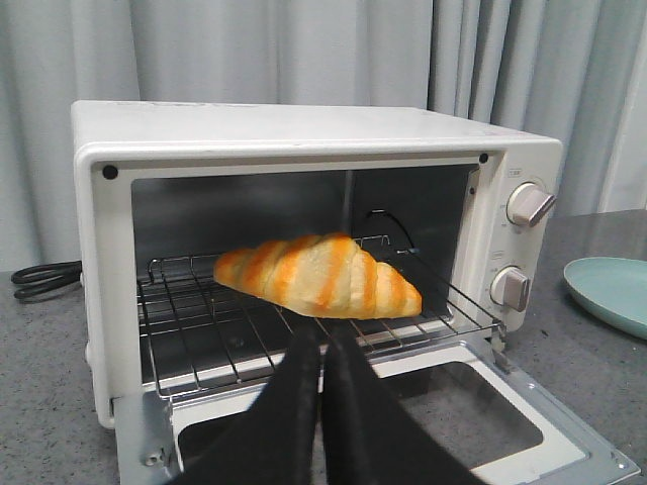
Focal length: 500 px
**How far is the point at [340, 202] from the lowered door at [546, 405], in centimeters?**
28.8

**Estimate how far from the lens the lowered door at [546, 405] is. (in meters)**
0.344

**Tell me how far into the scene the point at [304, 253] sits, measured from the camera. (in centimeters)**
36.0

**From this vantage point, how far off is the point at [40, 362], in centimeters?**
43.1

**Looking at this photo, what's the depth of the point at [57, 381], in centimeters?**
40.8

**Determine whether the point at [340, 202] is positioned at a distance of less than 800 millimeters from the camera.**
Yep

